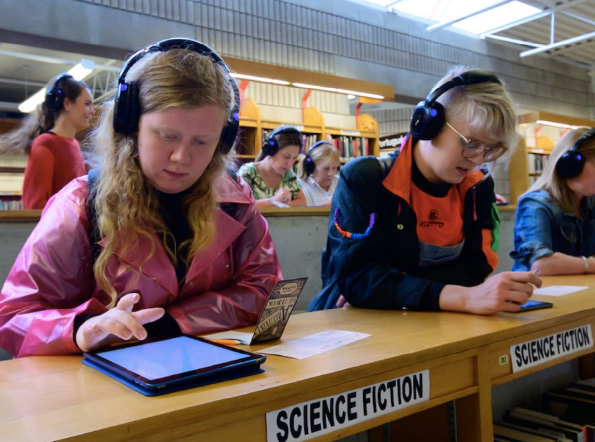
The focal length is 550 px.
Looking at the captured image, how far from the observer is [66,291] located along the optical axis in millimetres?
1104

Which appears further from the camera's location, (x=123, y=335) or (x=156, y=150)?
(x=156, y=150)

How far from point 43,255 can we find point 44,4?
4.41 metres

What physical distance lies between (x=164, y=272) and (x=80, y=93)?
6.71 feet

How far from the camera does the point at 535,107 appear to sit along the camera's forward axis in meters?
9.75

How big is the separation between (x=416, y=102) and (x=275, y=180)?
4630 mm

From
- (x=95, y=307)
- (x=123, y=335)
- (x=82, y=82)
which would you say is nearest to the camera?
(x=123, y=335)

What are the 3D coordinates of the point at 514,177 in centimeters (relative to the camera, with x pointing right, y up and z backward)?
(368, 73, -933)

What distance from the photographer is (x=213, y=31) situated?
229 inches

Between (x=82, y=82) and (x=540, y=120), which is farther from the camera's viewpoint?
(x=540, y=120)

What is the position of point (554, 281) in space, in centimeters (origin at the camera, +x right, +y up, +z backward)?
(97, -23, -209)

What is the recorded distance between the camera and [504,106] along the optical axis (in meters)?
1.47

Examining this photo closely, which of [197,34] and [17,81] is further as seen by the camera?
[17,81]

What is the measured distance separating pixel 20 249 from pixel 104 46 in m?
3.28

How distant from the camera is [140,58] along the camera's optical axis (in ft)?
4.04

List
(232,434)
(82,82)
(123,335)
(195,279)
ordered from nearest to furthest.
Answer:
(232,434)
(123,335)
(195,279)
(82,82)

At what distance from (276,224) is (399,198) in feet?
5.15

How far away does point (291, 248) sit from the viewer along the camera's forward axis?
10.3ft

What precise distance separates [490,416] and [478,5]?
8024mm

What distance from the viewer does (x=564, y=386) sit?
2041 millimetres

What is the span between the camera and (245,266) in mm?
1336

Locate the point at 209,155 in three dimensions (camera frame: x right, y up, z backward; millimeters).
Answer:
(-192, 142, -1207)

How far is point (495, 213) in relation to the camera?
5.79 feet
